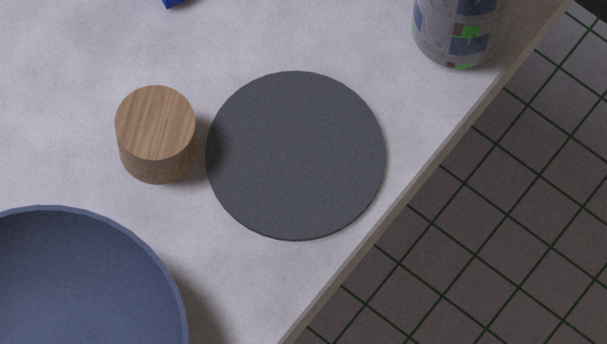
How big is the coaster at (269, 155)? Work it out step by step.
True size ≈ 9.9 cm
Edge pixels: (205, 155), (385, 155)
Size in pixels = 385 - 205 = 180 px
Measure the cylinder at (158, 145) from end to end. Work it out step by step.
True size ≈ 5.6 cm
Edge pixels: (148, 86), (165, 183)
Size in pixels = √((165 - 148)² + (183 - 86)²) = 98 px
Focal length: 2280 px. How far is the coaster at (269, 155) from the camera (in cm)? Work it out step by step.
Distance = focal length · true size / size in pixels = 2280 · 9.9 / 180 = 125.4 cm
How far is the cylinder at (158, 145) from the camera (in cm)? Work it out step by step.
Distance = focal length · true size / size in pixels = 2280 · 5.6 / 98 = 130.3 cm
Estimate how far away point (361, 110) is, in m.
1.273
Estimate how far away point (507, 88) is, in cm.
221.2
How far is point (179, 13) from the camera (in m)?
1.296
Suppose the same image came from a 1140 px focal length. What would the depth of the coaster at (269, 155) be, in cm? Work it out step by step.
Distance = focal length · true size / size in pixels = 1140 · 9.9 / 180 = 62.7 cm
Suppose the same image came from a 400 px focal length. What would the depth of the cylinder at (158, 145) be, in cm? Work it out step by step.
Distance = focal length · true size / size in pixels = 400 · 5.6 / 98 = 22.9 cm
